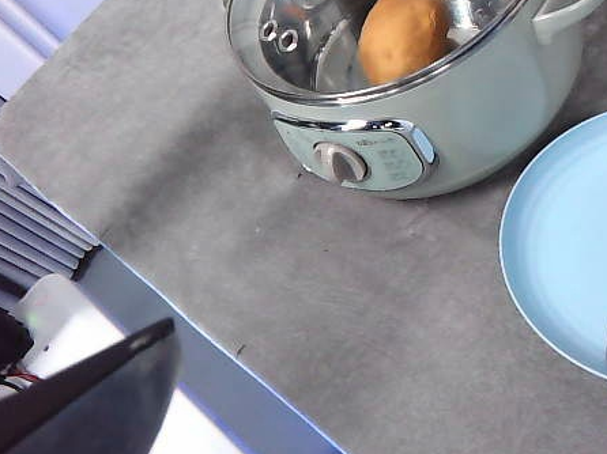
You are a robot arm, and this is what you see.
wrist-cam fingertip alignment to the lid @ (298, 7) (cm) = 7.7 left, then 5.1 up
the potato gripper-relative location (cm) = 0.7 right, then 3.9 up, then 34.3 forward
depth of the lid @ (298, 7) (cm) = 49.2
the knob @ (345, 165) forward offset from the gripper tips along the gripper's pointing direction (cm) = 28.4
the knob @ (345, 165) lateral position vs fingertips (cm) = 3.4 left
